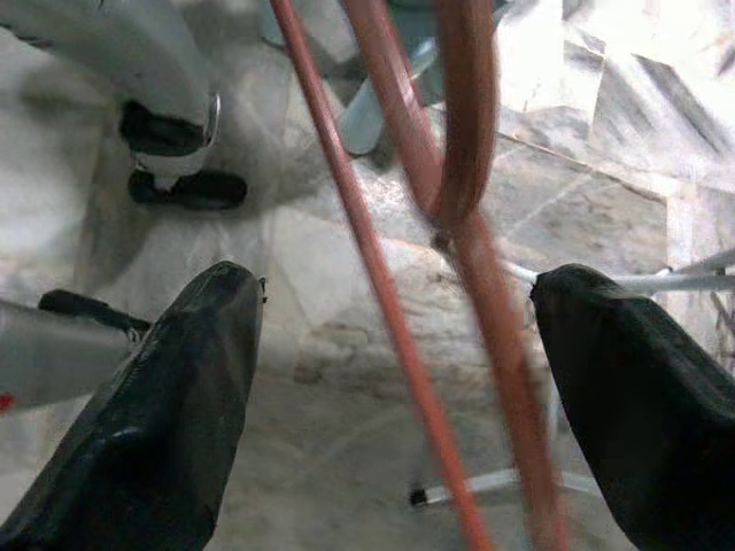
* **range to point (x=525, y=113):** 41.0 in
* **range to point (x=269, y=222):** 33.7 in
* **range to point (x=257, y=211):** 33.5 in
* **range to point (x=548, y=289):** 3.7 in
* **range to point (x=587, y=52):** 44.0 in
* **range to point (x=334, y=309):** 34.2 in
